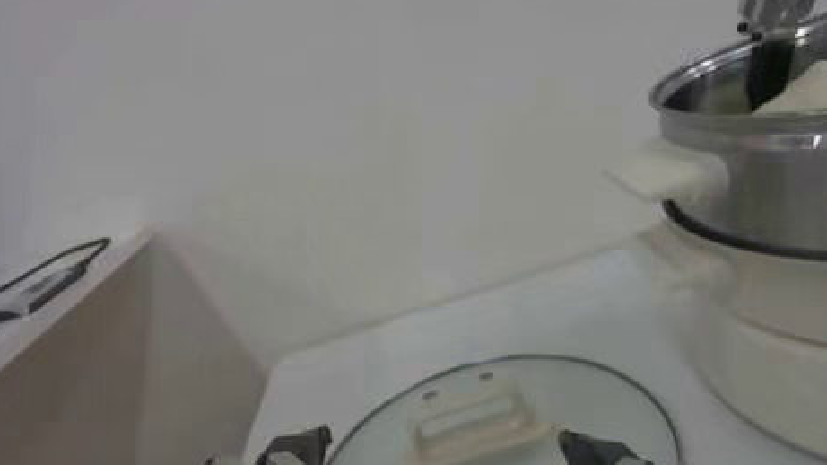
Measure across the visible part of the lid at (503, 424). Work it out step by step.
Physical size ≈ 26.7 cm
Edges: (362, 422), (674, 428)
Apparent size = √((674 - 362)² + (428 - 422)²) = 312 px
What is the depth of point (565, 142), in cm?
64.8
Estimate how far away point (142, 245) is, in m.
0.650
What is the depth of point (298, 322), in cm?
72.9
